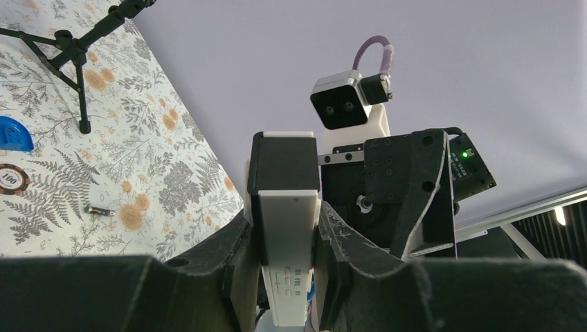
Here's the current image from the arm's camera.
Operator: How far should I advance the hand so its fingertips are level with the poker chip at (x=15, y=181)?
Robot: ~13.7 centimeters
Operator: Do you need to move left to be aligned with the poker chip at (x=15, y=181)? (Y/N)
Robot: Y
